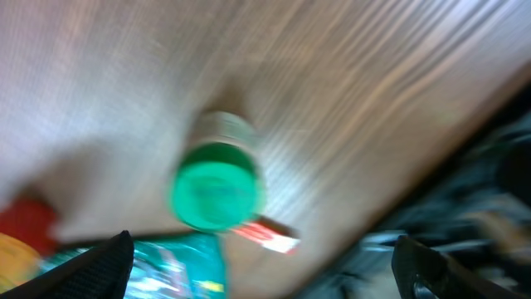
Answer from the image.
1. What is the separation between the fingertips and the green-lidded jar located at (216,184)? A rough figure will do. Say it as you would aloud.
Seventy-five millimetres
